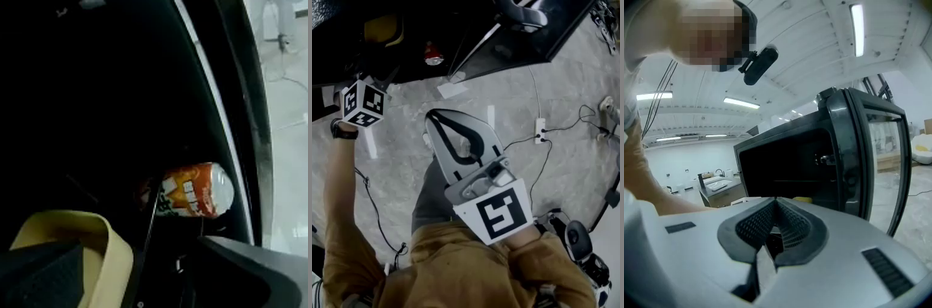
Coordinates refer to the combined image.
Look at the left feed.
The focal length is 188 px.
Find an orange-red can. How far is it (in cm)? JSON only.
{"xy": [195, 188], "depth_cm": 19.2}
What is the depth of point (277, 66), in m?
1.412
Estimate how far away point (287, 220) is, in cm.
62.9
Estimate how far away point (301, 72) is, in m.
1.185
